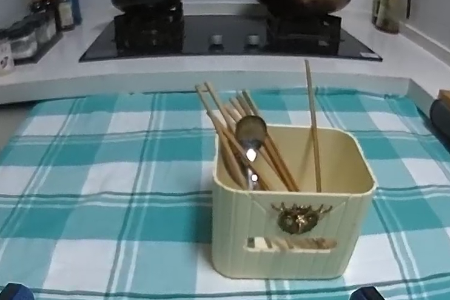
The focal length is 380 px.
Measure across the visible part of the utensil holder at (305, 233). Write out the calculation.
True size ≈ 17.4 cm
Edges: (293, 278), (294, 126)
Size in pixels = √((294 - 293)² + (278 - 126)²) = 152 px
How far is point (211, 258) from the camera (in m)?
0.43
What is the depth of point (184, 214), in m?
0.49
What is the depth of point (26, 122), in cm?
71.3
